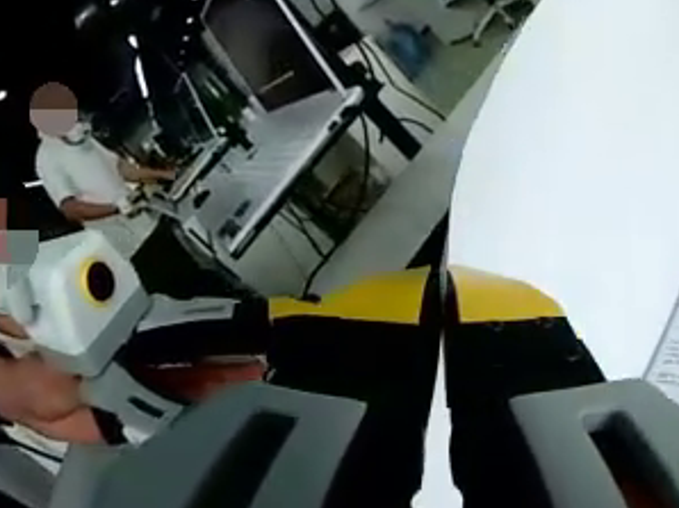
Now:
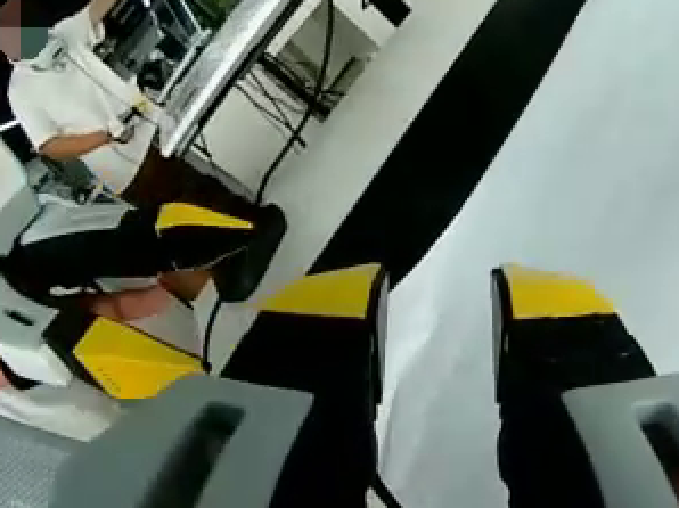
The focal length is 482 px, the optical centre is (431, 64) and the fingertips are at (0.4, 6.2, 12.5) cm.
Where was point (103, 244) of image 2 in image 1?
[214, 330]
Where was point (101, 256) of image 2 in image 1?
[211, 340]
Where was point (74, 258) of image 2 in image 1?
[182, 340]
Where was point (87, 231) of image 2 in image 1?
[199, 320]
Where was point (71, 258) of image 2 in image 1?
[180, 340]
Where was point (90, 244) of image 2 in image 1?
[200, 330]
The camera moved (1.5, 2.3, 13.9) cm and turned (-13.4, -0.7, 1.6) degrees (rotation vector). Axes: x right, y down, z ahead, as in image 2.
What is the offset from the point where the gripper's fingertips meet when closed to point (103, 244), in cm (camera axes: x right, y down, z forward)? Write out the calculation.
Same point in image 1: (214, 330)
Lens distortion: too large to triangulate
Depth ≈ 17.4 cm
Right of the camera ≈ -15.2 cm
Down from the camera ≈ 8.4 cm
Offset = (right, down, depth) - fingertips = (-15.2, 8.4, 17.4) - (0.4, 6.2, 12.5) = (-15.6, 2.2, 4.9) cm
Between the fingers? no
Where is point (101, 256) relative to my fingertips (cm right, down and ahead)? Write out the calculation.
Same point in image 1: (211, 340)
Lens distortion: too large to triangulate
Depth ≈ 17.2 cm
Right of the camera ≈ -15.4 cm
Down from the camera ≈ 8.9 cm
Offset = (right, down, depth) - fingertips = (-15.4, 8.9, 17.2) - (0.4, 6.2, 12.5) = (-15.8, 2.7, 4.7) cm
Between the fingers? no
